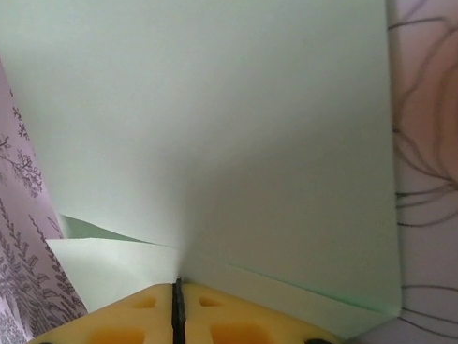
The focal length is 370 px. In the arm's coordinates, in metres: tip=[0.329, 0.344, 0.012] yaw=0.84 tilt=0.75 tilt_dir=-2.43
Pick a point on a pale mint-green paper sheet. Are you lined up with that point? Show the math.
Pale mint-green paper sheet: pixel (198, 78)
Spot straight below the gripper: (183, 296)
Offset right in the picture ≈ 0.006 m
Offset up in the picture ≈ 0.055 m
Picture right, in the arm's axes = (cos(yaw), sin(yaw)) = (cos(0.84), sin(0.84)) = (0.667, 0.745)
Picture up, in the arm's axes = (-sin(yaw), cos(yaw)) = (-0.745, 0.667)
Move = offset right × picture right + offset up × picture up = 0.006 × (0.667, 0.745) + 0.055 × (-0.745, 0.667) = (-0.037, 0.041) m
Goal = tip + move = (0.329, 0.344) + (-0.037, 0.041) = (0.292, 0.385) m
Distance to move = √((-0.037)² + 0.041²) = 0.055 m
Lined up (within 0.02 m)? 0.055 ≥ 0.02, so no
